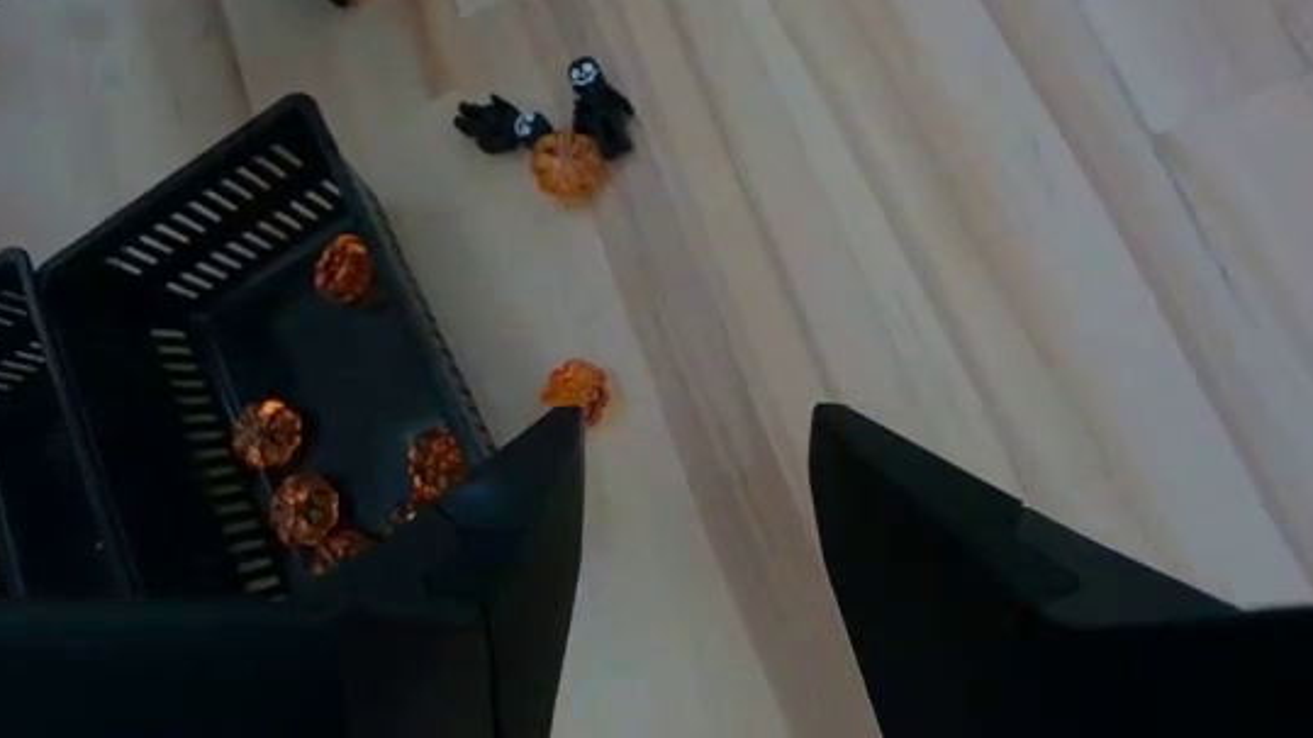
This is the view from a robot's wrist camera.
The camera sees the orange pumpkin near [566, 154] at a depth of 26.6 centimeters.
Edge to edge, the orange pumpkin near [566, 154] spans 2.5 centimeters.
